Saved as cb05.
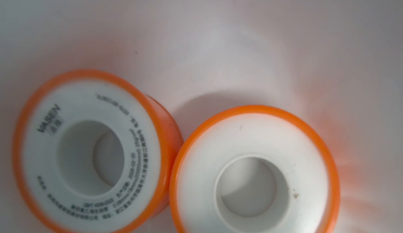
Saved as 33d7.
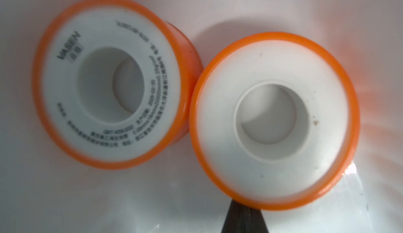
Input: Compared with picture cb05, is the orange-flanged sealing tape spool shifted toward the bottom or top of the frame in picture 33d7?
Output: top
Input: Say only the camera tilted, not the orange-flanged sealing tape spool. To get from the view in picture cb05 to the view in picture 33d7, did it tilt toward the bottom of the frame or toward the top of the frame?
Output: toward the bottom of the frame
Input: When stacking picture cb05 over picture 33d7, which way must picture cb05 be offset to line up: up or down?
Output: up
